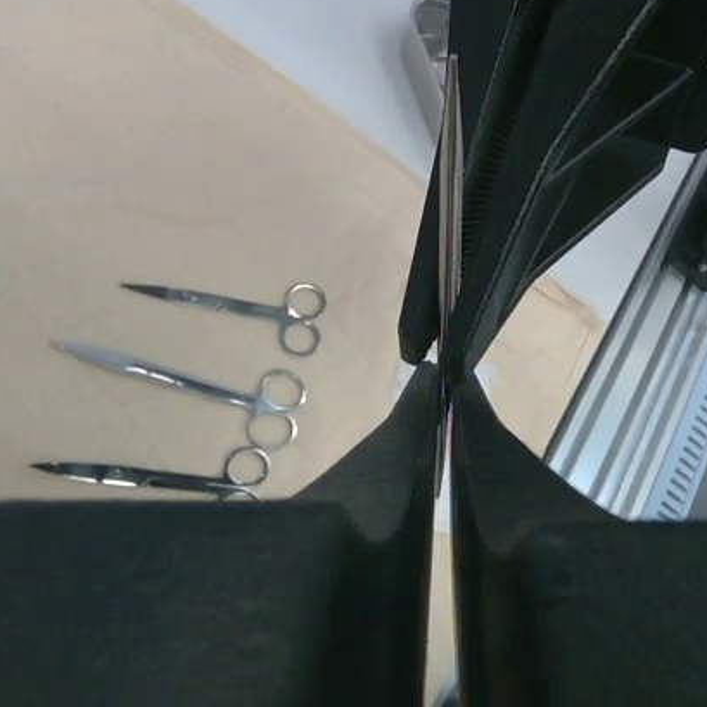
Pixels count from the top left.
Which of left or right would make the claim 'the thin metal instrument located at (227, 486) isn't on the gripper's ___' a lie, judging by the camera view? left
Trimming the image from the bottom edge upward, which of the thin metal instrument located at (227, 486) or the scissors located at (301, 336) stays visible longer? the scissors
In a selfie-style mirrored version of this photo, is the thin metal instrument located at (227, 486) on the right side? yes
